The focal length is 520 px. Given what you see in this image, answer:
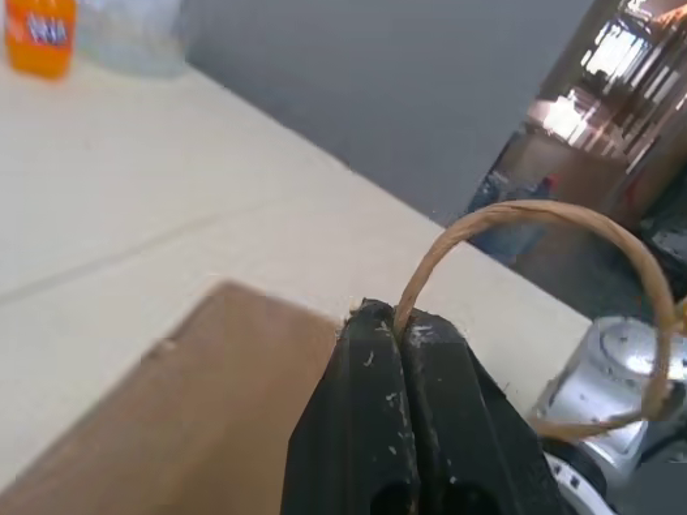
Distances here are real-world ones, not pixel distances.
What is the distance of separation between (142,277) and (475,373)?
322 millimetres

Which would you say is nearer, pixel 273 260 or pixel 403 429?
pixel 403 429

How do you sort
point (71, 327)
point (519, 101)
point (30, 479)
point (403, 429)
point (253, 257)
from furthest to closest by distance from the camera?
point (519, 101) > point (253, 257) > point (71, 327) > point (30, 479) > point (403, 429)

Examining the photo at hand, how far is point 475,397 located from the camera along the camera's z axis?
0.215 ft

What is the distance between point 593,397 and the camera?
286 millimetres

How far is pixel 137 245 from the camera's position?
0.379 meters

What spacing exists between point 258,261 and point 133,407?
0.576 ft

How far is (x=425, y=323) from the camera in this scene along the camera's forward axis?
81 mm

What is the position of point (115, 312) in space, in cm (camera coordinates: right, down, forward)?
(-14.1, 3.4, 31.8)

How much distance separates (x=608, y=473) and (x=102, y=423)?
0.857 feet

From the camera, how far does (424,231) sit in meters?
0.610

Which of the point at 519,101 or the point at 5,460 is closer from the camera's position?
the point at 5,460

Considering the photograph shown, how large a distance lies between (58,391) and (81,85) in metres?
0.412

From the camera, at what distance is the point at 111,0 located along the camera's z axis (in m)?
0.695

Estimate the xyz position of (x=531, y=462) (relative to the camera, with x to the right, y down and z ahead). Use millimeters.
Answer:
(22, 24, 60)

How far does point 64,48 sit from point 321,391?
0.586 metres

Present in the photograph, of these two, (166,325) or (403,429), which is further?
(166,325)

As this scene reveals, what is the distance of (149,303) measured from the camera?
1.099 feet

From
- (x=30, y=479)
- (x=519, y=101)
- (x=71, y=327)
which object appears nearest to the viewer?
(x=30, y=479)

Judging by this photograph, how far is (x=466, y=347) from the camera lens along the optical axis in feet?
0.247

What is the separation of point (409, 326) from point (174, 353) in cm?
25.7

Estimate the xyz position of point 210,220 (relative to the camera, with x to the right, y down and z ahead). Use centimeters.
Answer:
(-11.3, -3.1, 44.4)

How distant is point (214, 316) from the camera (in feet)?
1.140
